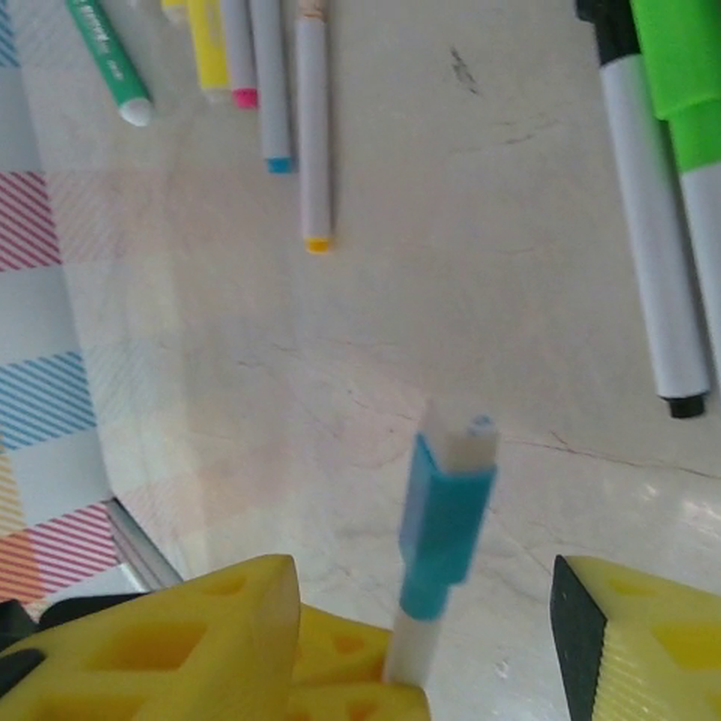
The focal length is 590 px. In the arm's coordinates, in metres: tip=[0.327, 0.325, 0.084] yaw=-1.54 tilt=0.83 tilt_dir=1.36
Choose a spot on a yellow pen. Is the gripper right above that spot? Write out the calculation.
Yellow pen: at (208, 48)
Where the gripper would land: (448, 571)
Offset right in the image ≈ -0.173 m
Offset up in the image ≈ 0.112 m
Image right, in the arm's axes = (cos(yaw), sin(yaw)) = (cos(-1.54), sin(-1.54)) = (0.031, -1.000)
Image up, in the arm's axes = (-sin(yaw), cos(yaw)) = (1.000, 0.031)
Move = offset right × image right + offset up × image up = -0.173 × (0.031, -1.000) + 0.112 × (1.000, 0.031) = (0.107, 0.176) m
New position = tip + move = (0.327, 0.325) + (0.107, 0.176) = (0.434, 0.501) m
Length of the move = √(0.107² + 0.176²) = 0.206 m
Lined up (within 0.02 m)? 0.206 ≥ 0.02, so no
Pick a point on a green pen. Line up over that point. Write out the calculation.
Green pen: at (682, 30)
Where the gripper would land: (448, 571)
Offset right in the image ≈ 0.007 m
Offset up in the image ≈ 0.086 m
Image right, in the arm's axes = (cos(yaw), sin(yaw)) = (cos(-1.54), sin(-1.54)) = (0.031, -1.000)
Image up, in the arm's axes = (-sin(yaw), cos(yaw)) = (1.000, 0.031)
Move = offset right × image right + offset up × image up = 0.007 × (0.031, -1.000) + 0.086 × (1.000, 0.031) = (0.086, -0.004) m
New position = tip + move = (0.327, 0.325) + (0.086, -0.004) = (0.413, 0.321) m
Length of the move = √(0.086² + (-0.004)²) = 0.086 m
Already lined up (within 0.02 m)? 0.086 ≥ 0.02, so no
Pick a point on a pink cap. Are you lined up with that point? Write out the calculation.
Pink cap: at (245, 98)
Where the gripper would land: (448, 571)
Offset right in the image ≈ -0.159 m
Offset up in the image ≈ 0.094 m
Image right, in the arm's axes = (cos(yaw), sin(yaw)) = (cos(-1.54), sin(-1.54)) = (0.031, -1.000)
Image up, in the arm's axes = (-sin(yaw), cos(yaw)) = (1.000, 0.031)
Move = offset right × image right + offset up × image up = -0.159 × (0.031, -1.000) + 0.094 × (1.000, 0.031) = (0.089, 0.162) m
New position = tip + move = (0.327, 0.325) + (0.089, 0.162) = (0.416, 0.487) m
Length of the move = √(0.089² + 0.162²) = 0.185 m
Lined up (within 0.02 m)? 0.185 ≥ 0.02, so no
